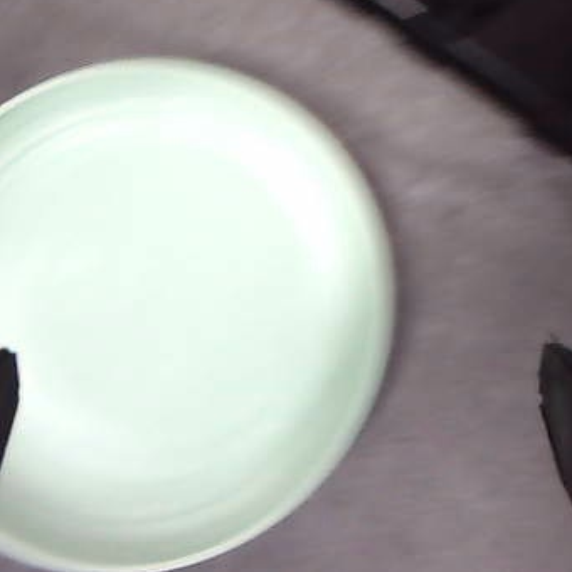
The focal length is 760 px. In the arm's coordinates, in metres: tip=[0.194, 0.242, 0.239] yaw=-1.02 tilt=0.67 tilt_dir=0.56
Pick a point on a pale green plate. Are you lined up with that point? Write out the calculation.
Pale green plate: pixel (150, 226)
Going straight down, the gripper lands at: (278, 405)
Offset right in the picture ≈ -0.060 m
Offset up in the picture ≈ 0.078 m
Picture right, in the arm's axes = (cos(yaw), sin(yaw)) = (cos(-1.02), sin(-1.02)) = (0.523, -0.852)
Picture up, in the arm's axes = (-sin(yaw), cos(yaw)) = (0.852, 0.523)
Move = offset right × picture right + offset up × picture up = -0.060 × (0.523, -0.852) + 0.078 × (0.852, 0.523) = (0.035, 0.092) m
Target = tip + move = (0.194, 0.242) + (0.035, 0.092) = (0.229, 0.334) m
Length of the move = √(0.035² + 0.092²) = 0.098 m
Lined up (within 0.02 m)? 0.098 ≥ 0.02, so no
